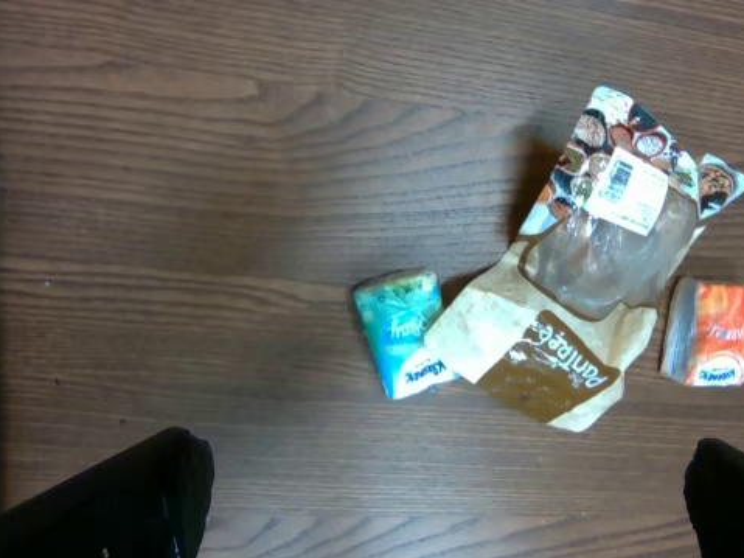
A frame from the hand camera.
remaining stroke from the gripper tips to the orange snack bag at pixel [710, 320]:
232 mm
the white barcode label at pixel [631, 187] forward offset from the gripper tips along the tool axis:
217 mm
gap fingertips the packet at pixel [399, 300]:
217 mm
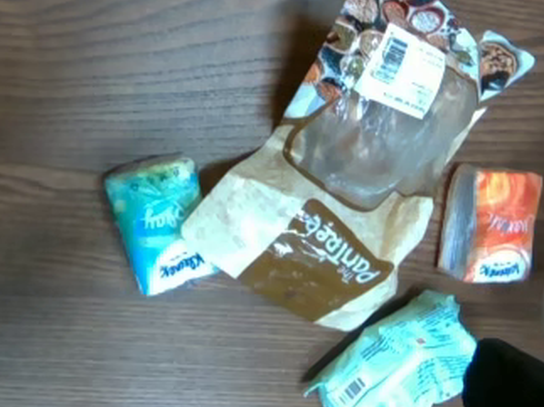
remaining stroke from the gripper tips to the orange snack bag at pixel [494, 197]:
237 mm
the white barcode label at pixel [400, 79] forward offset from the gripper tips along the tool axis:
217 mm
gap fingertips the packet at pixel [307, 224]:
220 mm
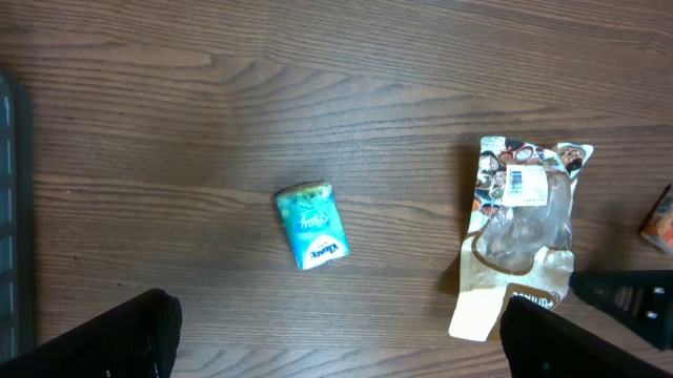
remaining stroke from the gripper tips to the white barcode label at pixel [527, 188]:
219 mm
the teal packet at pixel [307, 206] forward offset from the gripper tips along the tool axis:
201 mm
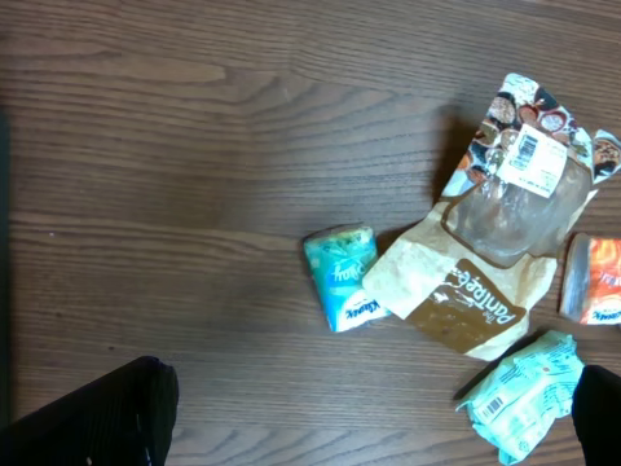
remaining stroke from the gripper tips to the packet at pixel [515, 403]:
188 mm
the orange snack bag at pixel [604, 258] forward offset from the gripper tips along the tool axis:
234 mm
